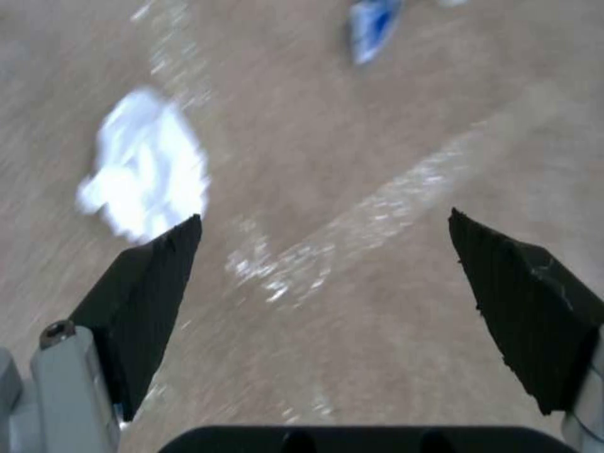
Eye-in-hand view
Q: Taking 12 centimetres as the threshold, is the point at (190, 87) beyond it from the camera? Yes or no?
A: Yes
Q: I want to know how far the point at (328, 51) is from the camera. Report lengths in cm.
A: Around 31.5 centimetres
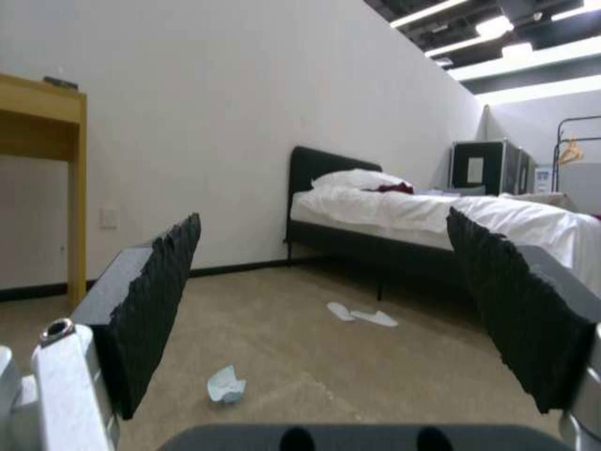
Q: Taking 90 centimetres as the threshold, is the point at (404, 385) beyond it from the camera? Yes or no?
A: Yes
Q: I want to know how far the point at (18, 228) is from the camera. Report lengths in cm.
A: Around 155.4 centimetres
